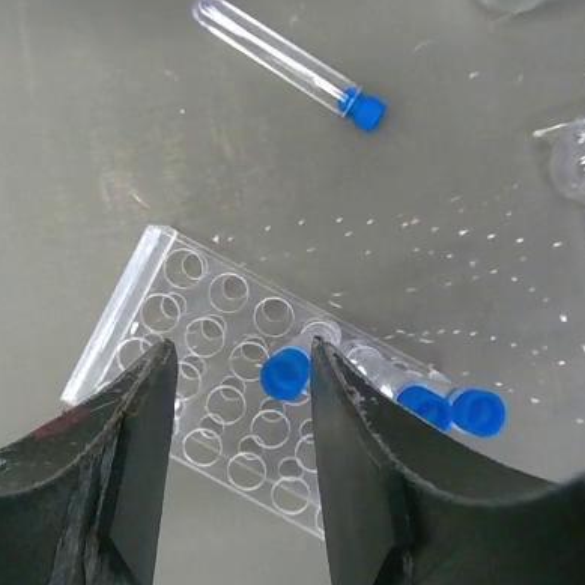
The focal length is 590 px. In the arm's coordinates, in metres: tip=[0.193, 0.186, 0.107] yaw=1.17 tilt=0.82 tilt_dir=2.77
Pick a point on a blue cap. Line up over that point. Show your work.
Blue cap: pixel (283, 375)
Where the gripper would land: (253, 313)
Error right in the picture ~ 0.009 m
Error up in the picture ~ -0.007 m
Picture right, in the arm's axes = (cos(yaw), sin(yaw)) = (cos(1.17), sin(1.17)) = (0.390, 0.921)
Picture up, in the arm's axes = (-sin(yaw), cos(yaw)) = (-0.921, 0.390)
Move = error right * picture right + error up * picture up = 0.009 * (0.390, 0.921) + (-0.007) * (-0.921, 0.390) = (0.010, 0.006) m
Target = tip + move = (0.193, 0.186) + (0.010, 0.006) = (0.203, 0.192) m
Distance to move = sqrt(0.010**2 + 0.006**2) = 0.012 m
Lined up already (within 0.02 m)? 0.012 < 0.02, so yes
